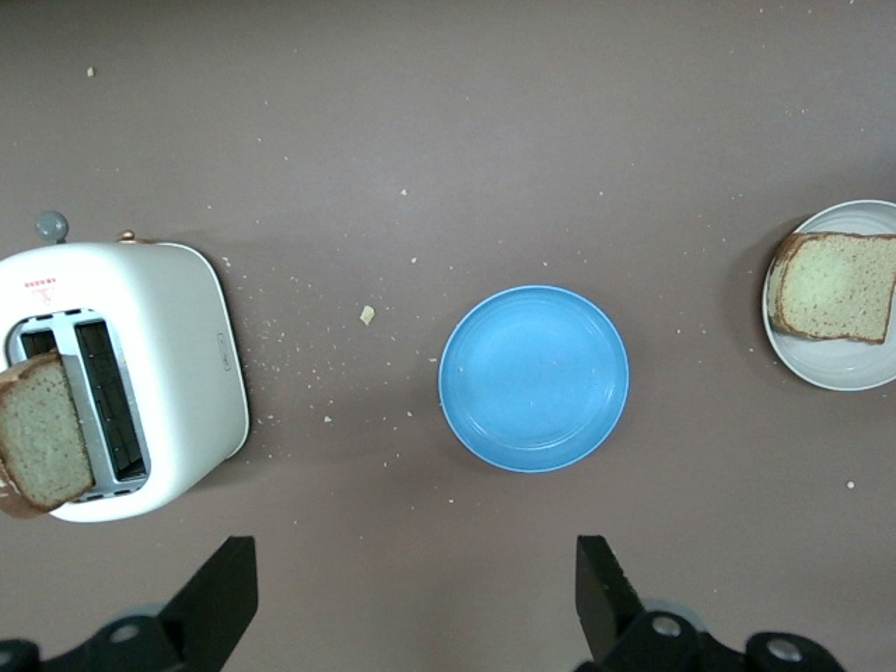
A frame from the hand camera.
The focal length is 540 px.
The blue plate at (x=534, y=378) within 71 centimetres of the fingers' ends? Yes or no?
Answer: yes
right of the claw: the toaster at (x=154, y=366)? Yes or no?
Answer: no
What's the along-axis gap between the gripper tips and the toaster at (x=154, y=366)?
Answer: around 25.7 centimetres
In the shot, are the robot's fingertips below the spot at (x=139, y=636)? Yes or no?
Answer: no
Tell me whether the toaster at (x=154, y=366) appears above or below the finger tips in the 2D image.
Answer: above
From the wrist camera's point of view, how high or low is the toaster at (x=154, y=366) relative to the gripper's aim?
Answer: 2.1 centimetres up
